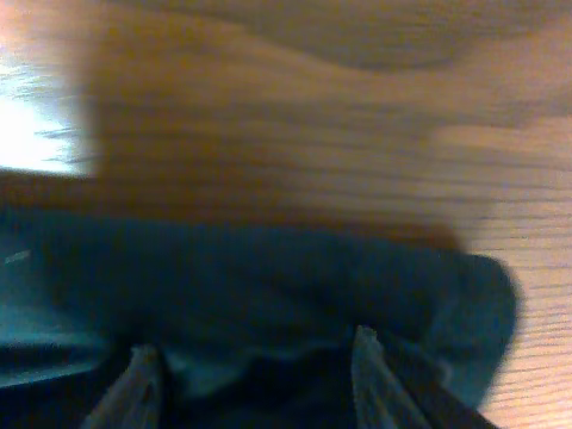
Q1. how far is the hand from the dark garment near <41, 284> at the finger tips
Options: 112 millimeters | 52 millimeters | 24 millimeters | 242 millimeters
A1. 52 millimeters

